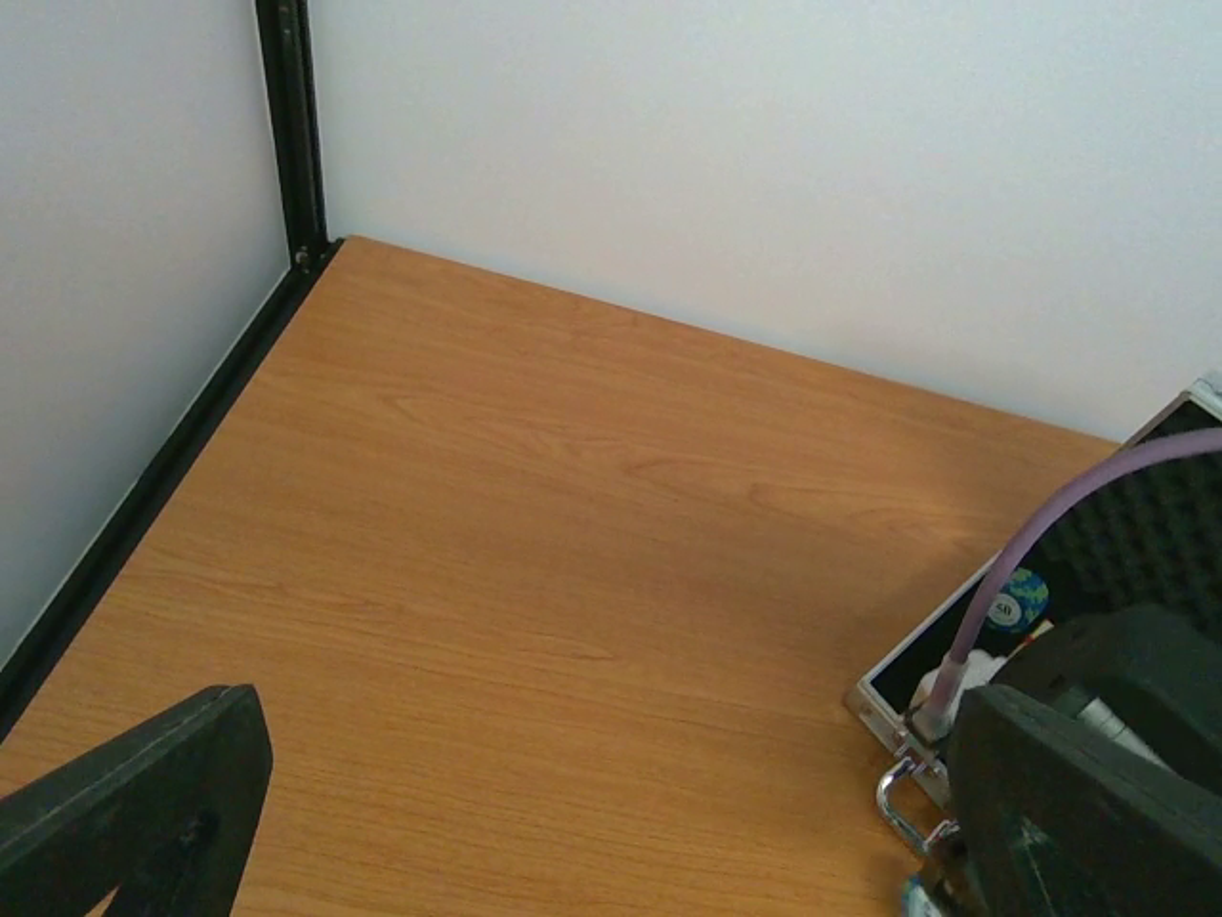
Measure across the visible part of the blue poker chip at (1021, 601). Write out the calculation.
Real size ~ 5.4 cm
Endpoints: (1000, 632), (1039, 577)
Apparent size = sqrt((1039 - 1000)**2 + (632 - 577)**2) = 67 px
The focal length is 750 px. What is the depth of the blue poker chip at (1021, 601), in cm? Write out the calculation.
Depth = focal length * real size / apparent size = 750 * 5.4 / 67 = 60.4 cm
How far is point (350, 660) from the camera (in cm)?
46.6
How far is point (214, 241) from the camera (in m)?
0.600
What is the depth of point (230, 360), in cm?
65.4
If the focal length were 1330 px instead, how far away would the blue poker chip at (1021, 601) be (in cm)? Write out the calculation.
Depth = focal length * real size / apparent size = 1330 * 5.4 / 67 = 107.2 cm
